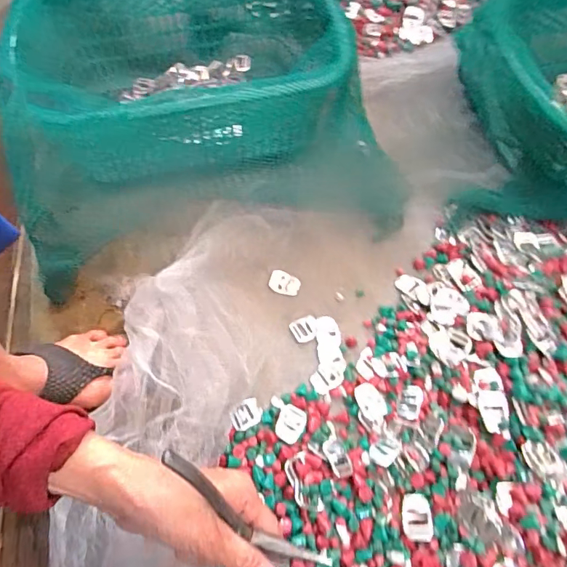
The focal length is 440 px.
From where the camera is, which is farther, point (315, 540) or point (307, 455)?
point (307, 455)

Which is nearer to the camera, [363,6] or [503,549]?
[503,549]

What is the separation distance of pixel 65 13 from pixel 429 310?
741 mm

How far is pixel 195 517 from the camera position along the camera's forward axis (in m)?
0.272

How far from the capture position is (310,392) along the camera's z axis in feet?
1.750

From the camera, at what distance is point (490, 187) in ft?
2.185

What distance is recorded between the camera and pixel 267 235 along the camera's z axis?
0.613 m

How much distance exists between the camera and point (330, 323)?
22.77 inches

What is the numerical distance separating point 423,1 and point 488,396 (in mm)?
802

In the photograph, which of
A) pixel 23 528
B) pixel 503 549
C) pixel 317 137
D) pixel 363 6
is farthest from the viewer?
pixel 363 6

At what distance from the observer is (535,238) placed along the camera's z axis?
1.958 feet

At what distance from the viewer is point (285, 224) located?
2.035 ft

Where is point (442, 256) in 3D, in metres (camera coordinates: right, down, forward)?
(0.224, -0.038, 0.615)

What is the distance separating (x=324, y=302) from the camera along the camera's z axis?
0.593m

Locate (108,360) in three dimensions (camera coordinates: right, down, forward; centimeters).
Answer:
(-20.9, 9.2, 52.1)

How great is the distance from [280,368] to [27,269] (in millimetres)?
383

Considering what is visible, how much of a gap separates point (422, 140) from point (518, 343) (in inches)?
15.94

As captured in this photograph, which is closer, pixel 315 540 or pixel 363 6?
pixel 315 540

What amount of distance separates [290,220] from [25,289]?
1.256 ft

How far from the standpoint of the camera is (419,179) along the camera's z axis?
70.2 centimetres

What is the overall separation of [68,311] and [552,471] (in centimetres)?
59.0

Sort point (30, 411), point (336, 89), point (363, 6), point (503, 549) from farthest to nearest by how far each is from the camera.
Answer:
point (363, 6), point (336, 89), point (503, 549), point (30, 411)

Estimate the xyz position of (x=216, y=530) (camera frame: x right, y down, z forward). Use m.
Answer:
(-0.042, 0.155, 0.273)
